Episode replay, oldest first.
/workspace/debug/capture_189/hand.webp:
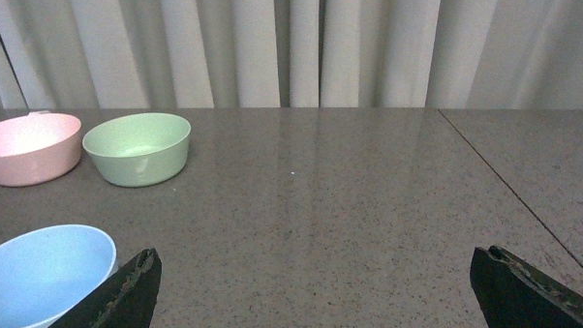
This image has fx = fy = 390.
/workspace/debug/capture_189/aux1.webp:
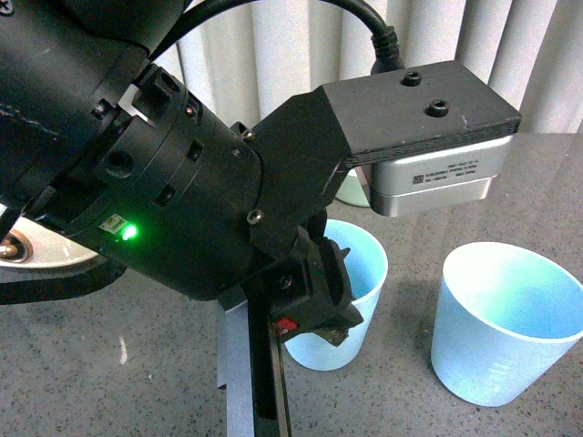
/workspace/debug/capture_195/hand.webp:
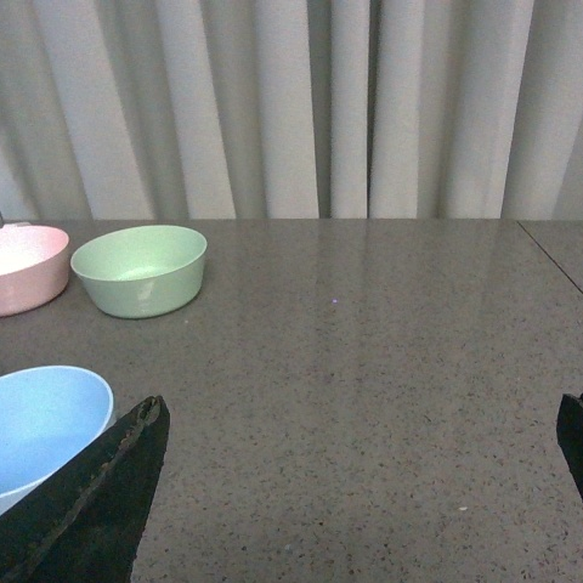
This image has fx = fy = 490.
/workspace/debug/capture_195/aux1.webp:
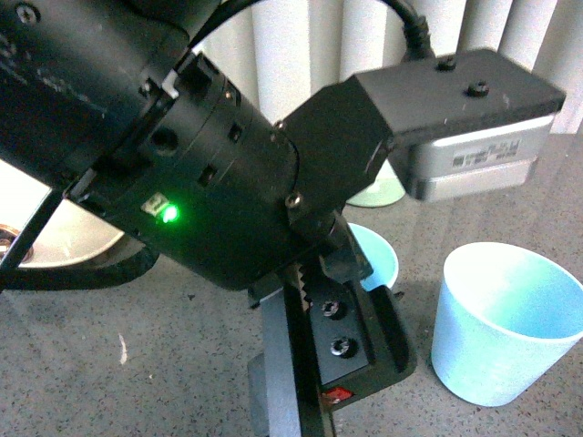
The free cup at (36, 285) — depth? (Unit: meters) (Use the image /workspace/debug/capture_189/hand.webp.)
Roughly 0.236 meters.
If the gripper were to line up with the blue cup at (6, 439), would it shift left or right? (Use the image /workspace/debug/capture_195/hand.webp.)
Left.
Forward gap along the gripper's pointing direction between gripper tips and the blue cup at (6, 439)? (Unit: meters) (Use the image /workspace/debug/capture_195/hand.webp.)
Roughly 0.091 meters.
